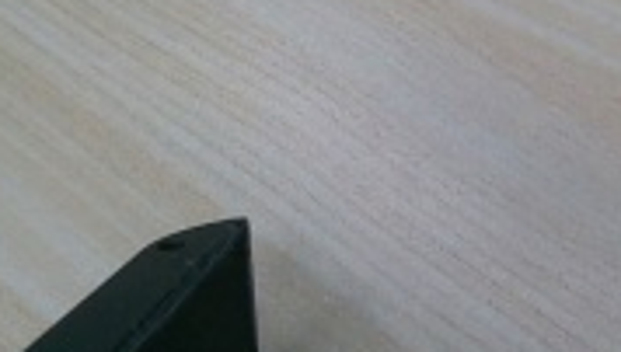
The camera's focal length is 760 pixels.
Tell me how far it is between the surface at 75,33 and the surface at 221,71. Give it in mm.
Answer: 29 millimeters
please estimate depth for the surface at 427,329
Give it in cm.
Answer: 10.4 centimeters
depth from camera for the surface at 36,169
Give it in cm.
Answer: 13.1 centimeters
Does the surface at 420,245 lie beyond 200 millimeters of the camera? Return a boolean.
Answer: false
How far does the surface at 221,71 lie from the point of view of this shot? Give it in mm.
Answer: 134 millimeters
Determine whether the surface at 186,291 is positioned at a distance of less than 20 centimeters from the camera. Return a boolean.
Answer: true
